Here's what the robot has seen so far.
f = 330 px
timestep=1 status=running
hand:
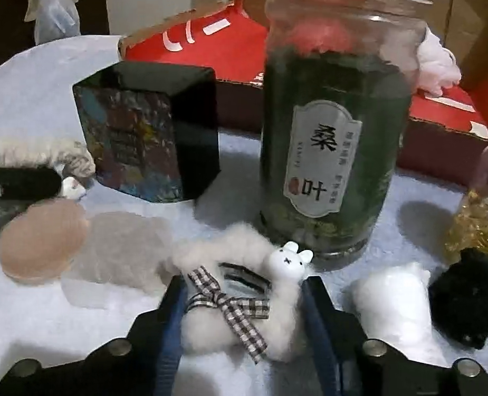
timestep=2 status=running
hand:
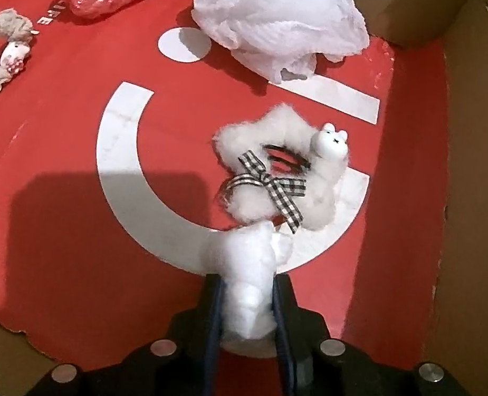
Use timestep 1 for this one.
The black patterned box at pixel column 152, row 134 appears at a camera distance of 15 cm.
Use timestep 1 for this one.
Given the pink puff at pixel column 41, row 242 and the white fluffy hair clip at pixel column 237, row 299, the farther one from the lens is the pink puff.
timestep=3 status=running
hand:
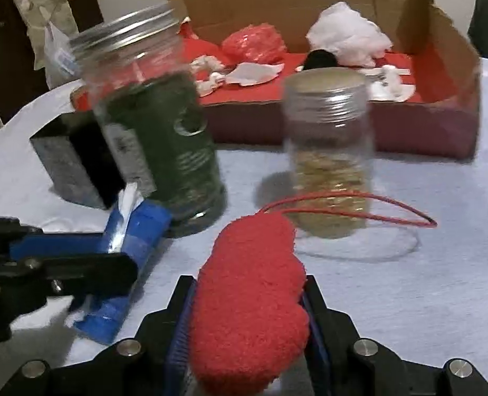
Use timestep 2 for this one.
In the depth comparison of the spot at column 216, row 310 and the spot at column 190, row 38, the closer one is the spot at column 216, row 310.
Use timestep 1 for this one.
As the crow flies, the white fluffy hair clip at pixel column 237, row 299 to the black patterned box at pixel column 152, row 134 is 8 cm.
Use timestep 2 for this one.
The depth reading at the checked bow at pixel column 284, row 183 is 13 cm.
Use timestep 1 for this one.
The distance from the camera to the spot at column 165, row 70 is 15 cm.
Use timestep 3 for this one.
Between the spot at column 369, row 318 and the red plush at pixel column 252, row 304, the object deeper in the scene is the spot at column 369, row 318.
